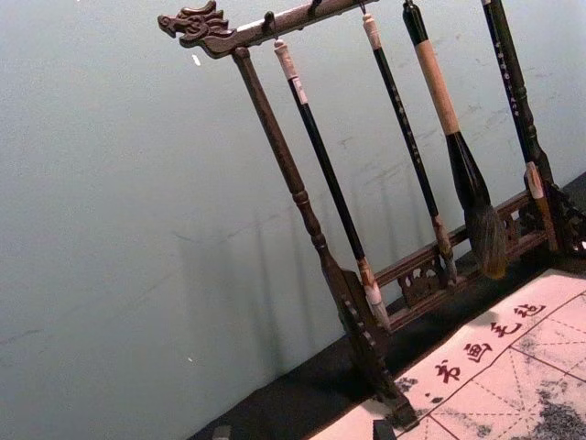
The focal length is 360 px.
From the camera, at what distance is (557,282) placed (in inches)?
10.44

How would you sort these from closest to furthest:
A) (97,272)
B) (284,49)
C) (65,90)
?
(284,49)
(65,90)
(97,272)

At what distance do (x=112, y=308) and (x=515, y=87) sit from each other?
0.414 m

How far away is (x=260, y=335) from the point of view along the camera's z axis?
0.407 metres

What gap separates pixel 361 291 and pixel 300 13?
208 millimetres

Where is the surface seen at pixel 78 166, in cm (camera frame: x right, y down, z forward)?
(-19.7, -4.4, 32.6)

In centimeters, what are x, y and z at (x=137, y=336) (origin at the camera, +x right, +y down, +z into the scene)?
(-16.0, 12.5, 36.7)

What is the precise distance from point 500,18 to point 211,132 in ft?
0.858

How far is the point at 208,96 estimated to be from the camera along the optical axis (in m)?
0.351

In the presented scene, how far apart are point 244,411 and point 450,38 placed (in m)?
0.453

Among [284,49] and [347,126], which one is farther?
[347,126]

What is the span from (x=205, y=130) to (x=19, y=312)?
0.791 feet

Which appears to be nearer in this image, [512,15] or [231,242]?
[231,242]

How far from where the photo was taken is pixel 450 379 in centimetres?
24.5

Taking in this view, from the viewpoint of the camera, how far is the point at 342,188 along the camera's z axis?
410 mm

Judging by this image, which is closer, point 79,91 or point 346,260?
point 79,91

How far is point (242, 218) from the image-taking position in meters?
0.380

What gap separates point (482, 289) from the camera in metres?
0.304

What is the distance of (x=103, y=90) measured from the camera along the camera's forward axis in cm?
32.3

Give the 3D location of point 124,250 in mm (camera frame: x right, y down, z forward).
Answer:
(-166, 35, 350)

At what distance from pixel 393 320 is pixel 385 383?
0.053m

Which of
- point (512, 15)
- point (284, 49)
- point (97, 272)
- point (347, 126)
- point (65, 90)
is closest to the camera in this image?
point (284, 49)

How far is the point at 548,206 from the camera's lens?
314 millimetres
